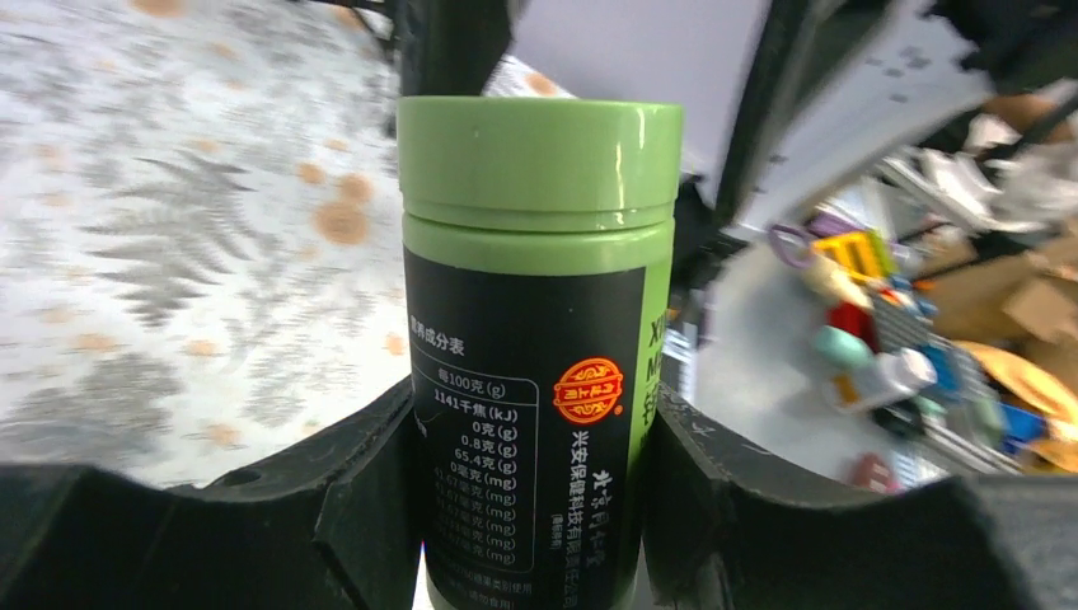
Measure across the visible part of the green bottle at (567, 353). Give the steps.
Physical span ≈ 4.6 cm
Edges: (411, 353), (661, 353)
Span in pixels = 661 - 411 = 250 px
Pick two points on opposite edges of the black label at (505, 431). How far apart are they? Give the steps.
Physical span ≈ 3.9 cm
Edges: (420, 429), (629, 435)
Span in pixels = sqrt((629 - 420)^2 + (435 - 429)^2) = 209 px
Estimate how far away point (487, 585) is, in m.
0.106
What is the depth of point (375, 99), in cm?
55.4
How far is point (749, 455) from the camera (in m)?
0.086
